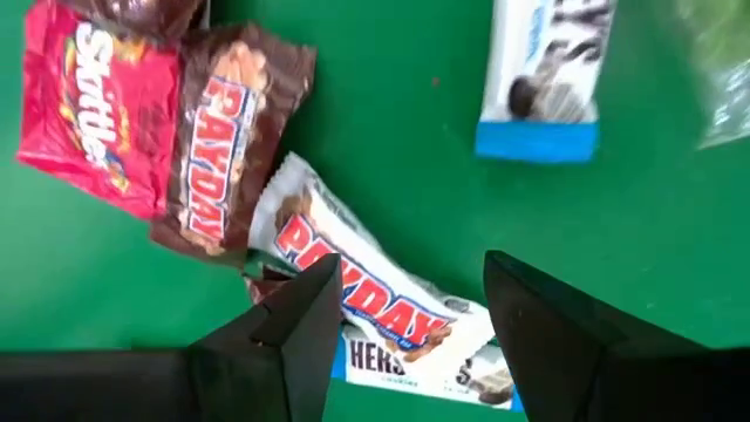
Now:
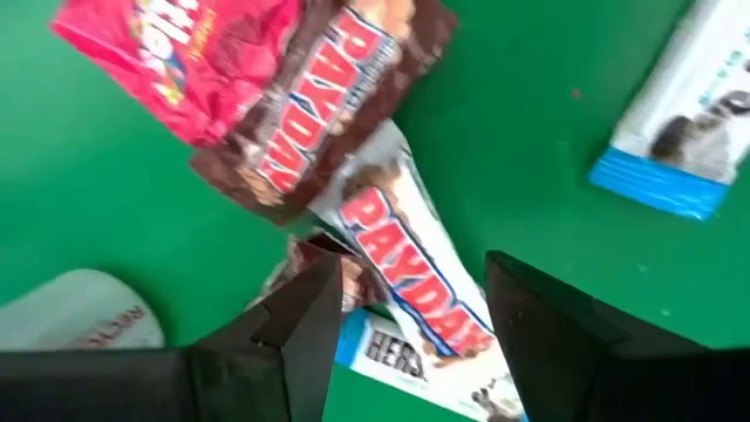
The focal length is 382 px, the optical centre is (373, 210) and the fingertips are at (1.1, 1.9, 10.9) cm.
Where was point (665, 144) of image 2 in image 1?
[520, 104]
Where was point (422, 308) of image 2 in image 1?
[371, 311]
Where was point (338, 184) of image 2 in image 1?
[269, 220]
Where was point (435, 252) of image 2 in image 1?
[361, 258]
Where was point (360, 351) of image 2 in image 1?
[347, 363]
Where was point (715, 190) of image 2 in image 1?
[586, 130]
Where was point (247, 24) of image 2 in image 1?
[156, 108]
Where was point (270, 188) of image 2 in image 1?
[207, 240]
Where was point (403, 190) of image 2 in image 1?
[317, 211]
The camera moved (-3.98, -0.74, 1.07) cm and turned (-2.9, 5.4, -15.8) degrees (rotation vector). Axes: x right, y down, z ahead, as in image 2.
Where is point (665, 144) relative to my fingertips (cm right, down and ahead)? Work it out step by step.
Match in image 1: (520, 104)
Lens distortion: small
Without the rotation = (520, 104) rotated by (2.9, -5.4, 15.8) degrees = (507, 126)
Parallax in x = 507 − 665 = -158 px
Pixels from centre = 507 − 373 = 134 px
Depth = (focal length × move right − pixels from centre × move ahead) / parallax = (382 × (-3.98) − 134 × 1.07) / (-158) = (-1520.36 − 143.38) / (-158) = -1663.74 / (-158) = 10.5 cm
Right of the camera = (x − centre x) × depth / focal length = (665 − 373) × 10.5 / 382 = 8.0 cm
Down from the camera = (y − centre y) × depth / focal length = (144 − 210) × 10.5 / 382 = -1.8 cm
From the fingertips = (right, down, depth) − fingertips = (8.0, -1.8, 10.5) − (1.1, 1.9, 10.9) = (6.9, -3.7, -0.4) cm
Is that point where the fingertips would close? no
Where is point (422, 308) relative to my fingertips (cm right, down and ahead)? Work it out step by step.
Match in image 1: (371, 311)
Lens distortion: small
Without the rotation = (371, 311) rotated by (2.9, -5.4, 15.8) degrees = (311, 282)
Parallax in x = 311 − 422 = -111 px
Pixels from centre = 311 − 373 = -62 px
Depth = (focal length × move right − pixels from centre × move ahead) / parallax = (382 × (-3.98) − (-62) × 1.07) / (-111) = (-1520.36 − (-66.34)) / (-111) = -1454.02 / (-111) = 13.1 cm
Right of the camera = (x − centre x) × depth / focal length = (422 − 373) × 13.1 / 382 = 1.7 cm
Down from the camera = (y − centre y) × depth / focal length = (308 − 210) × 13.1 / 382 = 3.4 cm
From the fingertips = (right, down, depth) − fingertips = (1.7, 3.4, 13.1) − (1.1, 1.9, 10.9) = (0.6, 1.5, 2.2) cm
Is that point where the fingertips would close? no
